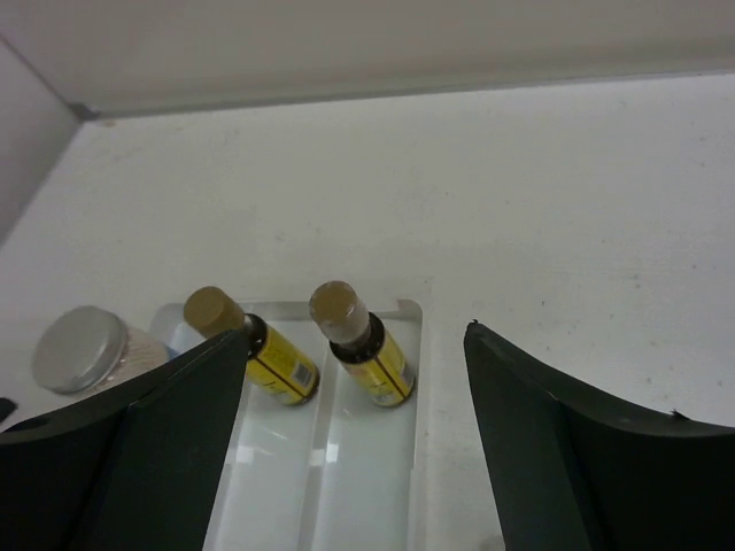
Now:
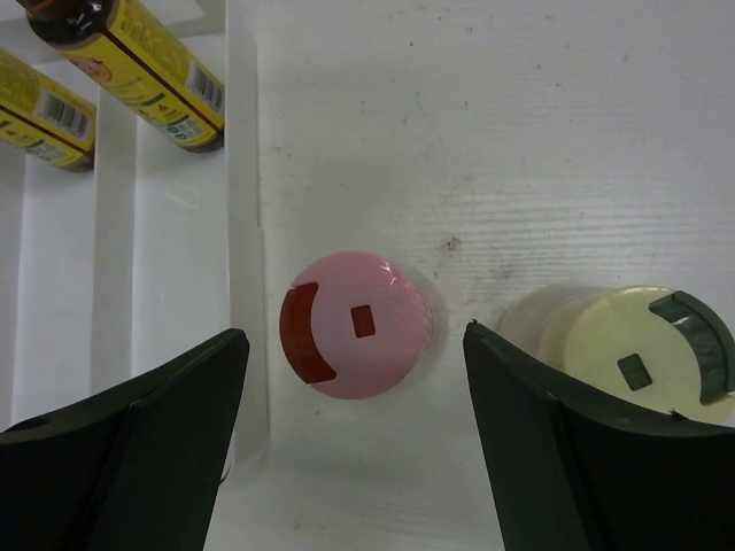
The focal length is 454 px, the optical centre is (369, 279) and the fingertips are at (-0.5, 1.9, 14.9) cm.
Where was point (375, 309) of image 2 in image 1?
out of view
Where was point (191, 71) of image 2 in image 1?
[402, 366]
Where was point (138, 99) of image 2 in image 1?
[370, 384]
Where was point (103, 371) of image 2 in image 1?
out of view
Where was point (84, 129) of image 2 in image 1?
[308, 382]
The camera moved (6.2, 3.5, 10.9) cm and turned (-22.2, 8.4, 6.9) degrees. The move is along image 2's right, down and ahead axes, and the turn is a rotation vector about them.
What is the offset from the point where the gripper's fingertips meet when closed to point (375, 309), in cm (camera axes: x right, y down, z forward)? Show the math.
In image 1: out of view, so can't triangulate
Depth ≈ 14.2 cm
Right of the camera = (x - centre x) * depth / focal length = (375 - 369) * 14.2 / 454 = 0.2 cm
Down from the camera = (y - centre y) * depth / focal length = (309 - 279) * 14.2 / 454 = 0.9 cm
Offset = (right, down, depth) - fingertips = (0.2, 0.9, 14.2) - (-0.5, 1.9, 14.9) = (0.7, -1.0, -0.7) cm
Between the fingers? maybe
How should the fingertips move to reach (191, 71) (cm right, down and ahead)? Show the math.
In image 1: (402, 366)
Lens distortion: small
Without the rotation = (402, 366) rotated by (22.2, -8.4, -6.9) degrees = (334, 187)
Parallax in x = 334 - 191 = 143 px
Pixels from centre = 334 - 369 = -35 px
Depth = (focal length * move right - pixels from centre * move ahead) / parallax = (454 * 6.2 - (-35) * 10.9) / 143 = (2814.8 - (-381.5)) / 143 = 3196.3 / 143 = 22.4 cm
Right of the camera ≈ -8.9 cm
Down from the camera ≈ -10.4 cm
Offset = (right, down, depth) - fingertips = (-8.9, -10.4, 22.4) - (-0.5, 1.9, 14.9) = (-8.4, -12.3, 7.5) cm
Between the fingers? no
